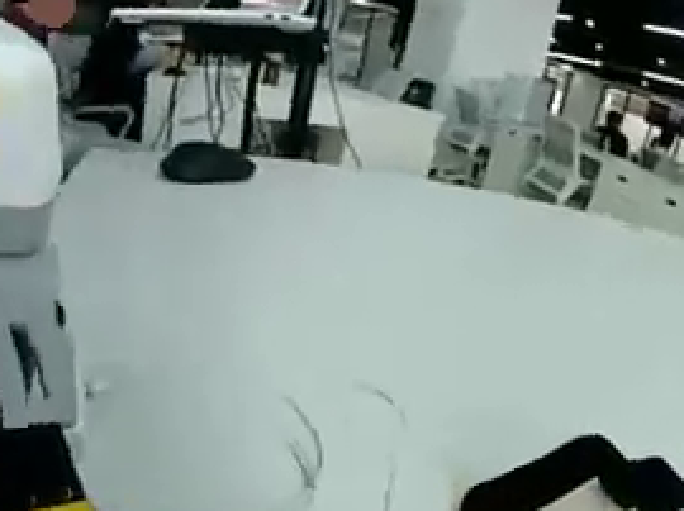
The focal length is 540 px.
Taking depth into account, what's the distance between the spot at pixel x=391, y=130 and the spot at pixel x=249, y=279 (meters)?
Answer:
2.045 meters
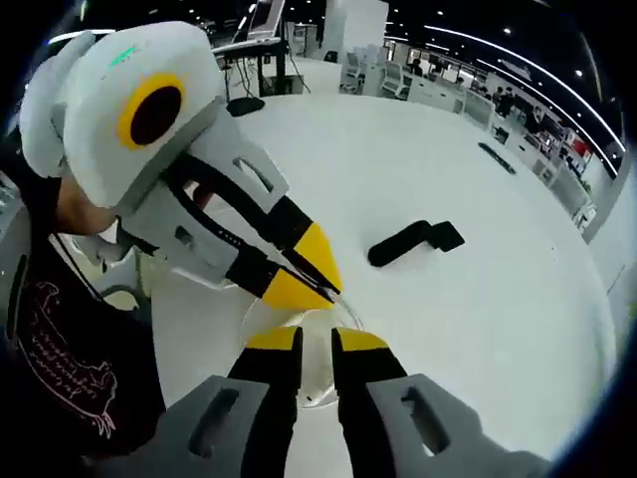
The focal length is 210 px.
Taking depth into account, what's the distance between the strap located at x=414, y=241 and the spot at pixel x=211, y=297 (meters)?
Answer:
0.178 meters
